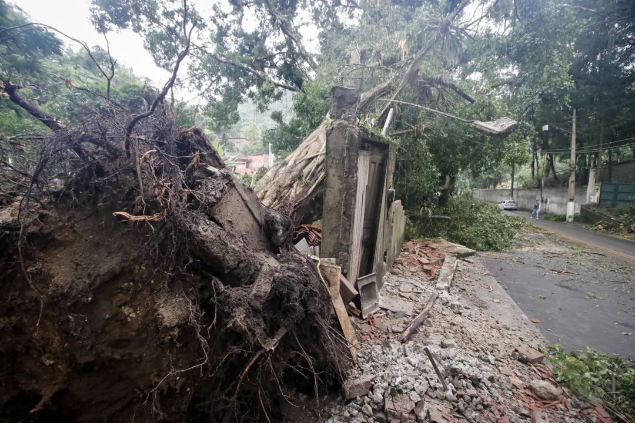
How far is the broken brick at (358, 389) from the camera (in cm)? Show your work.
Opposite edges: (342, 391), (373, 383)
Physical size ≈ 25.8 cm
Size in the image = √((373 − 342)² + (391 − 383)²) = 32 px
Focal length ≈ 300 px
Distance from the camera = focal length × physical size / size in the image = 300 × 25.8 / 32 = 241.9 cm
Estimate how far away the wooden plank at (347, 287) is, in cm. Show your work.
Opposite edges: (340, 275), (358, 295)
Physical size ≈ 29.2 cm
Size in the image = √((358 − 340)² + (295 − 275)²) = 27 px
Distance from the camera = focal length × physical size / size in the image = 300 × 29.2 / 27 = 324.4 cm
